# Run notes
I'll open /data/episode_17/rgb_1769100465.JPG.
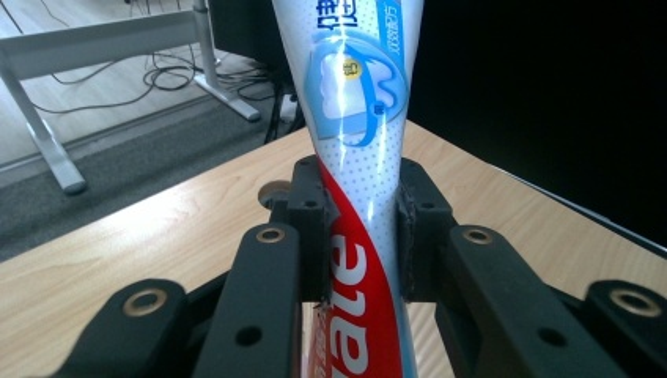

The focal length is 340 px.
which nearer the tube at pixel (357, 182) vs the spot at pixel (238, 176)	the tube at pixel (357, 182)
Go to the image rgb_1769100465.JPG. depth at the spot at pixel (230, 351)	4.8cm
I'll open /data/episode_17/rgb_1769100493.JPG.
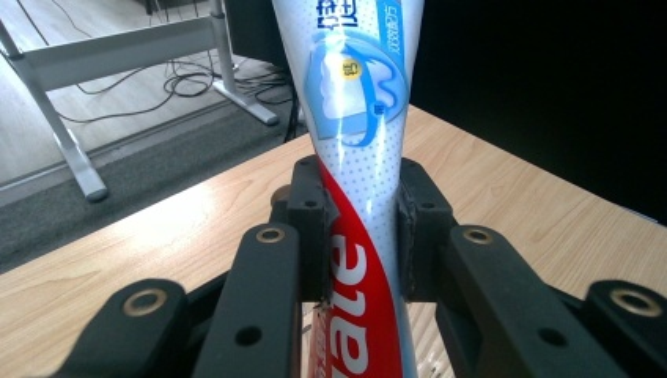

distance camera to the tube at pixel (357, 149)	8.8cm
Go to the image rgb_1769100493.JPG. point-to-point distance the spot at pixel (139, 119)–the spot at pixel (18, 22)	114.8cm
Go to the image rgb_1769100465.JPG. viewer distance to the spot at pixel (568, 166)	57.7cm
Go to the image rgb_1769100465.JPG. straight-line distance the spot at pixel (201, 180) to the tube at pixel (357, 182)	33.2cm
